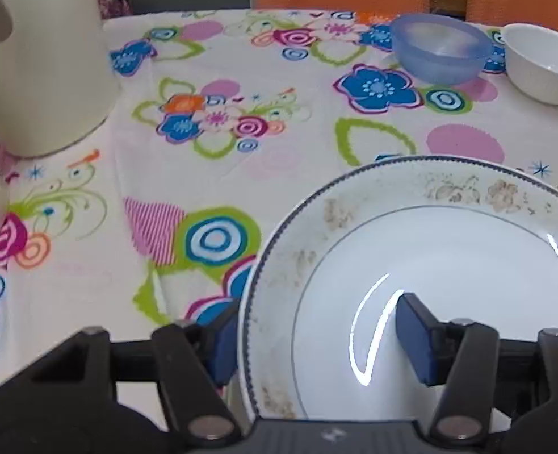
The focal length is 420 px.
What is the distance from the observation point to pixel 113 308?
8.79 inches

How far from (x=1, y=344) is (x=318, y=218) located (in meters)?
0.204

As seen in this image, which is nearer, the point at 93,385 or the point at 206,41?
the point at 93,385

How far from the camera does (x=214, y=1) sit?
1.361 metres

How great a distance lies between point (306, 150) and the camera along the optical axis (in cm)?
30.0

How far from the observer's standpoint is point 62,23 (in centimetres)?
25.8

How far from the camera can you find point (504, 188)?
167 mm

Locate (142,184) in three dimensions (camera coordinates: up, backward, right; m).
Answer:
(0.028, -0.284, -0.096)

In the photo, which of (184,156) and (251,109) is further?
(251,109)

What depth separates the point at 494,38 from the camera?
422mm

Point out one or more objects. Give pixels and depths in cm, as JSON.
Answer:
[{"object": "flowered bench", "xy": [324, 141], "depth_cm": 30.6}, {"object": "plate", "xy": [466, 254], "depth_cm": 16.3}, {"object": "tall cream jug", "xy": [22, 33], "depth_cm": 23.5}]

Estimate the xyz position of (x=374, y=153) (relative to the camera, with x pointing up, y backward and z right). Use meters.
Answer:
(0.052, -0.295, 0.068)

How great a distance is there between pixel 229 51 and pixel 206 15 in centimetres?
11.5

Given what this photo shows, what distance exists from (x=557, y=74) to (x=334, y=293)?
296 mm

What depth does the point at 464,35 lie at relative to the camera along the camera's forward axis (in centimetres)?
35.5

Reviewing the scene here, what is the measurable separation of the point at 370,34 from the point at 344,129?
17.8cm

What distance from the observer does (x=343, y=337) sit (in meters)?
0.149

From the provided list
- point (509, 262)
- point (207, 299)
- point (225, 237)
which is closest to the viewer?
point (509, 262)
